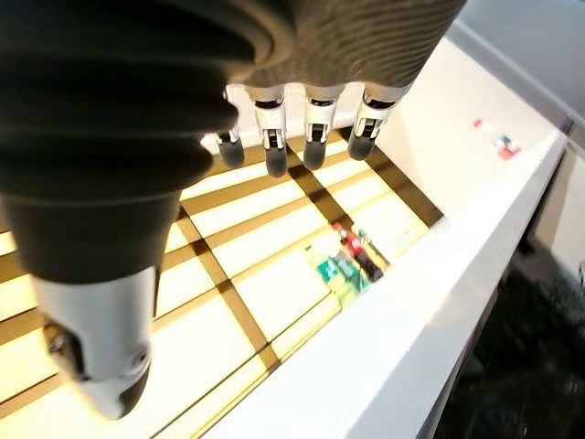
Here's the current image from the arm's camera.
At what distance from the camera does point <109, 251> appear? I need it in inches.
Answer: In camera coordinates, point <109, 251> has a depth of 3 in.
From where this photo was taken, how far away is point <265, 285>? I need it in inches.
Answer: From the lens, point <265, 285> is about 36 in away.
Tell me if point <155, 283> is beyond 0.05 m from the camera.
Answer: yes
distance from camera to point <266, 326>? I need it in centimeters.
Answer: Point <266, 326> appears at a camera distance of 83 cm.
